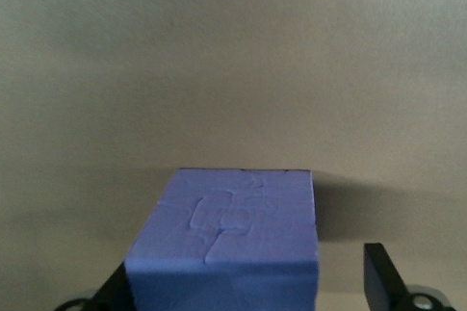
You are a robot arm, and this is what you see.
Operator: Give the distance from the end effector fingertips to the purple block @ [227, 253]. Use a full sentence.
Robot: The straight-line distance between the gripper tips and the purple block @ [227, 253] is 5.3 centimeters.
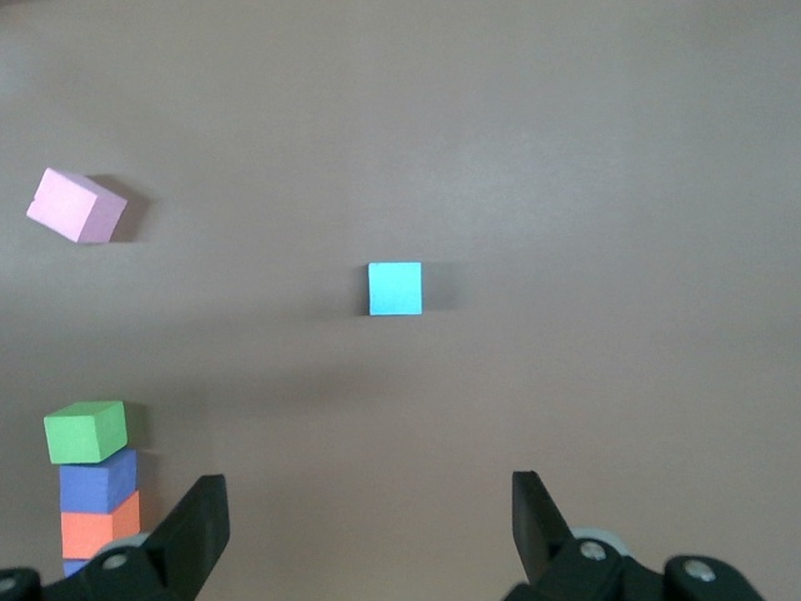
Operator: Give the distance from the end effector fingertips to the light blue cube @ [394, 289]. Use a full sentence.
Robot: The straight-line distance between the gripper tips and the light blue cube @ [394, 289] is 39.0 centimeters.
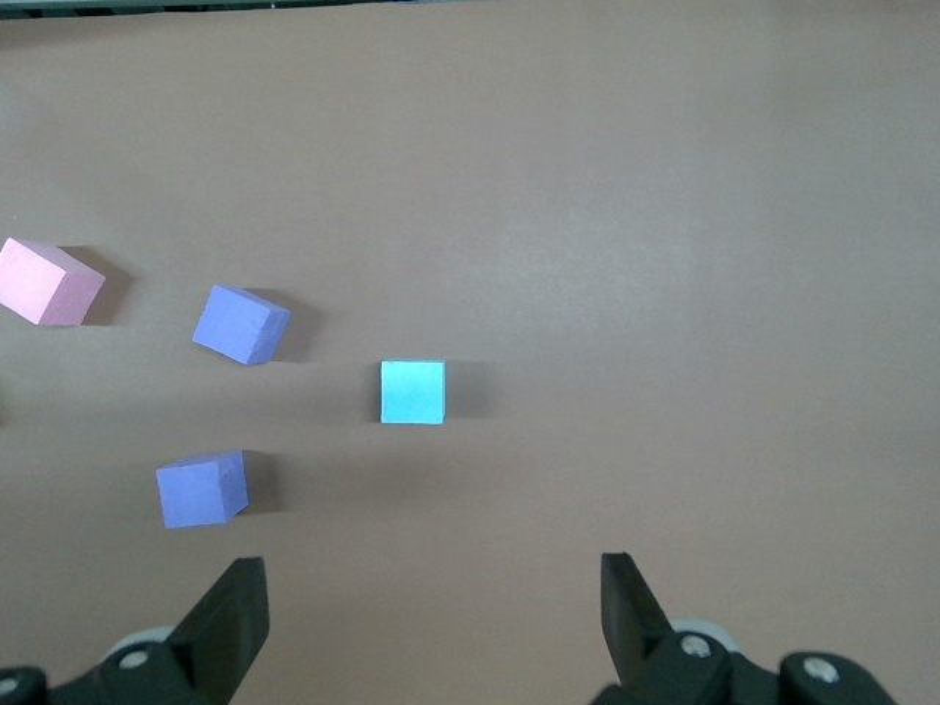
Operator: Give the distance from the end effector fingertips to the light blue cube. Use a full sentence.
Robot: The straight-line distance between the gripper tips and the light blue cube is 37.8 centimeters.
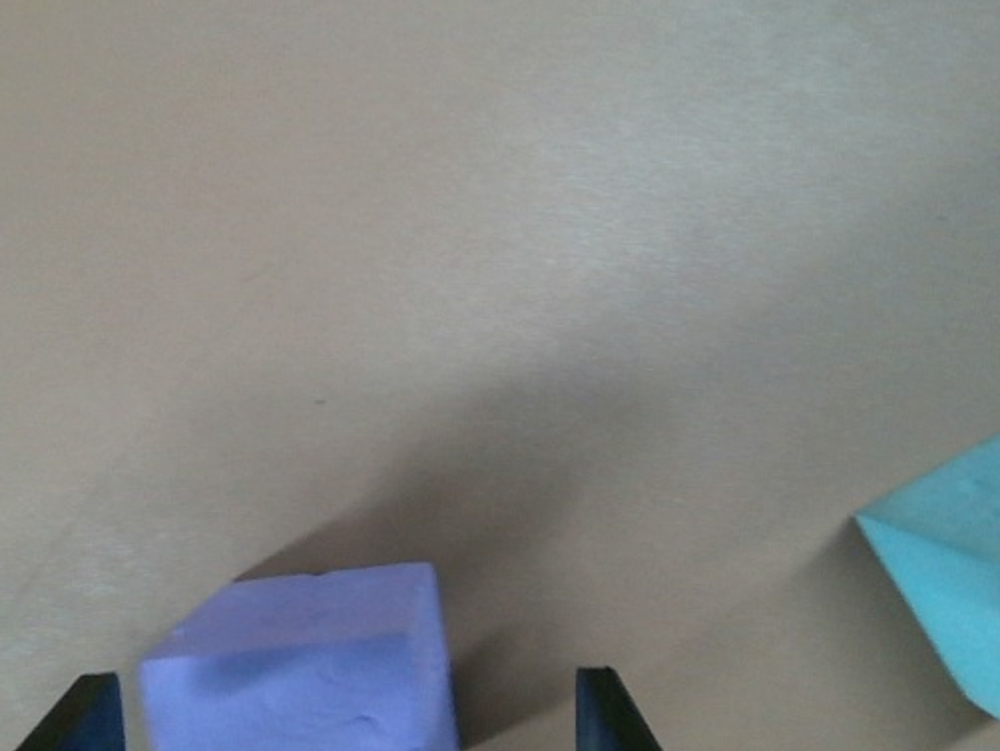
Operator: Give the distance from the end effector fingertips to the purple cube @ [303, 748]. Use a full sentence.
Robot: The straight-line distance between the gripper tips and the purple cube @ [303, 748] is 1.7 centimeters.
